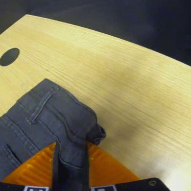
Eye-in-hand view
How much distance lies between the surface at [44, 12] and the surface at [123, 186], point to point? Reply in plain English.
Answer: Taking depth into account, the surface at [44, 12] and the surface at [123, 186] are 20.4 inches apart.
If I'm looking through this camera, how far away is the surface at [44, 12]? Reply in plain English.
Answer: The camera is separated from the surface at [44, 12] by 16.2 inches.
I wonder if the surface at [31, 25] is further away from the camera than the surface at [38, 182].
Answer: Yes
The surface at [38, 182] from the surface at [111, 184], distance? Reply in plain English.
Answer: The direct distance between the surface at [38, 182] and the surface at [111, 184] works out to 1.7 inches.
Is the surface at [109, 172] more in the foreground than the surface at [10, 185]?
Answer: No
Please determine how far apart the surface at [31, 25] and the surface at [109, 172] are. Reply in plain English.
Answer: The vector from the surface at [31, 25] to the surface at [109, 172] has a length of 15.5 inches.
